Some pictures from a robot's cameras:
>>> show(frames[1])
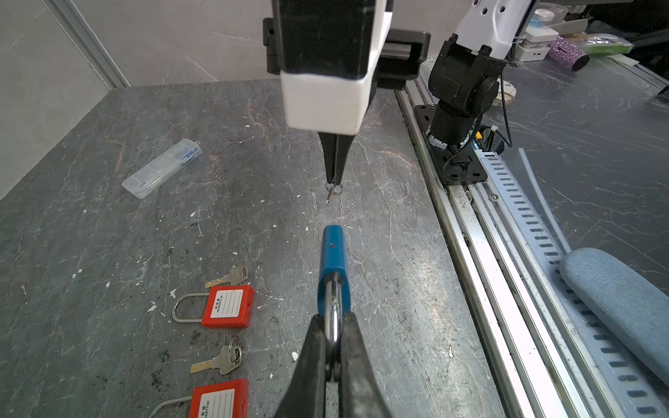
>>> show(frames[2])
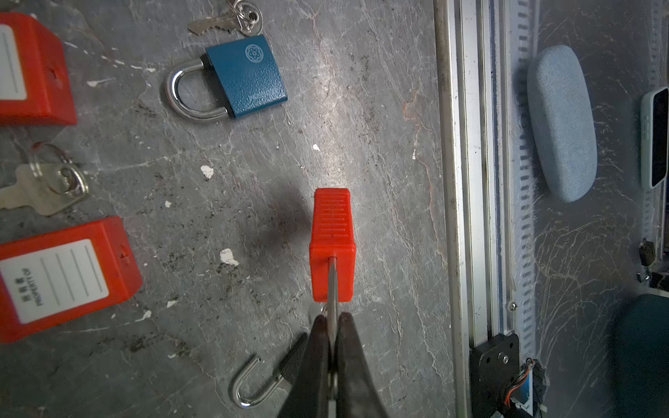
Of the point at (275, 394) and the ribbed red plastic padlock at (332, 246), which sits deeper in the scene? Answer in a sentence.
I think the point at (275, 394).
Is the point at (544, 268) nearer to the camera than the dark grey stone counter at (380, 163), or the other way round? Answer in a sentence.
The dark grey stone counter at (380, 163) is nearer the lens.
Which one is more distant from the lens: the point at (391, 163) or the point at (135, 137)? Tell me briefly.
The point at (391, 163), I'd say.
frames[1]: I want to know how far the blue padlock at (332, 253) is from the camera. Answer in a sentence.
The blue padlock at (332, 253) sits about 10.6 centimetres away.
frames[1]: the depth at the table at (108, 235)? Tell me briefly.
Depth: 34.1 centimetres.
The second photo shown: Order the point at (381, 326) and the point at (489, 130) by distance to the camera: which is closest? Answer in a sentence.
Pretty sure it's the point at (381, 326).
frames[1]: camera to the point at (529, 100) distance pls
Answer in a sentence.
The camera is 49.3 centimetres from the point at (529, 100).
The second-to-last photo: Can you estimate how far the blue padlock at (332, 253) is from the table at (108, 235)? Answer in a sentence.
I'd say 40.4 centimetres.
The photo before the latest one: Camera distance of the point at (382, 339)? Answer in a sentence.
That's 25.0 centimetres.
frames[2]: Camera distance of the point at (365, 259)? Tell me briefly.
Approximately 19.2 centimetres.
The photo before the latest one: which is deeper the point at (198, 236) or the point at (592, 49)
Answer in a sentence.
My answer is the point at (592, 49).
